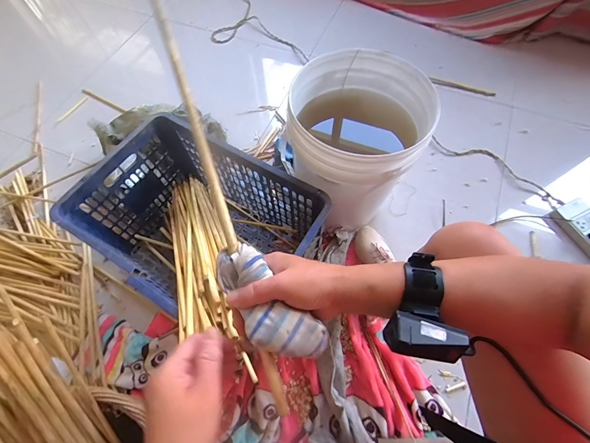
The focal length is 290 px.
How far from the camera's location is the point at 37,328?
0.759 metres

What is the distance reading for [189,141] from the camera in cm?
72.4

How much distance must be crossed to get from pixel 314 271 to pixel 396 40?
1.515m

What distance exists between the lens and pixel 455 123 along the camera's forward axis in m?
1.194

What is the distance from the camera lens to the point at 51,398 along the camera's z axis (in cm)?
43.0

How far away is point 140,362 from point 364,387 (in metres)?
0.545

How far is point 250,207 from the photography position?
33.67 inches

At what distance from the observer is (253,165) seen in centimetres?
62.7

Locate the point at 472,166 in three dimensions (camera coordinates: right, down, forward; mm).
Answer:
(591, -183, 953)

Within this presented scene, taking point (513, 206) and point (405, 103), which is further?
point (513, 206)

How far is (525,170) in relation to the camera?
1.313m

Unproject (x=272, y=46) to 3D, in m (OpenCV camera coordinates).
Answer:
(-0.100, -0.768, 1.261)

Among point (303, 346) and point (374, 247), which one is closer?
point (303, 346)

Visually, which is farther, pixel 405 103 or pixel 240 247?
pixel 405 103

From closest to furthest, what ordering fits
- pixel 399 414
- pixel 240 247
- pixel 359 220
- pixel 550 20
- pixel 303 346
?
pixel 303 346
pixel 240 247
pixel 399 414
pixel 359 220
pixel 550 20

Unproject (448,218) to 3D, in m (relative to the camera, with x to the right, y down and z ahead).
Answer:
(0.472, -0.008, 0.885)

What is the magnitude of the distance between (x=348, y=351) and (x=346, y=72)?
0.667m

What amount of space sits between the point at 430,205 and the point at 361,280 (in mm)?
728

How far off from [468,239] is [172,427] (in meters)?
0.359

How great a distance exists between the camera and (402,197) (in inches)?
35.84

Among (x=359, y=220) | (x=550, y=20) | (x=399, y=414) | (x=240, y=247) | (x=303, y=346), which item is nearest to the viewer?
(x=303, y=346)

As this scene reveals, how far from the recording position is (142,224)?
0.803 meters

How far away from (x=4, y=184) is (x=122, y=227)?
1.957 ft
